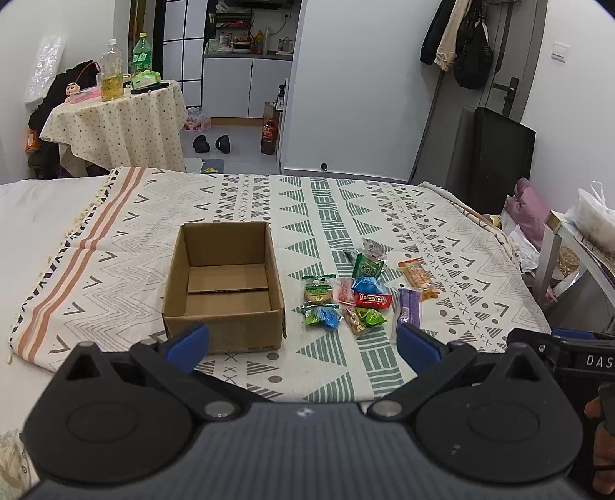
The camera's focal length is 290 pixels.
Given the patterned cloth @ (x=346, y=215) and the orange pack @ (x=419, y=279), the farther one from the lens is the patterned cloth.
Given the metal side table @ (x=546, y=261) and the small round table @ (x=115, y=119), the farther one from the lens is the small round table.
Given pixel (x=208, y=356) and the purple pack @ (x=408, y=312), the farther one from the lens is the purple pack @ (x=408, y=312).
Given pixel (x=462, y=296) and pixel (x=511, y=260), the farther one from the lens is pixel (x=511, y=260).
Given the red pack @ (x=372, y=300) and pixel (x=262, y=114), the farther one from the lens is pixel (x=262, y=114).
Given pixel (x=497, y=314) and pixel (x=408, y=373), the farther one from the lens is pixel (x=497, y=314).
From where the picture was taken, pixel (x=455, y=245) is about 67.8 cm away.
